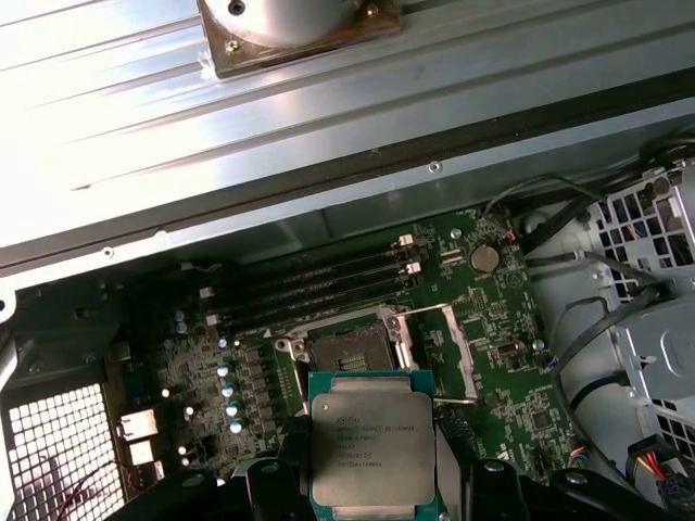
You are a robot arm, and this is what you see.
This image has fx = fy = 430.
Input: How far is pixel column 197, row 381 from the cpu located at column 371, row 445? Measure in inches. Number only.
Output: 8.2
Input: How far does pixel column 352, row 300 sit from pixel column 327, row 270? Measure in inches. Number only.
Output: 1.1
Input: If I'm looking through this camera, how far away is pixel column 197, row 381? Measure in inches. Number only.
Output: 12.4
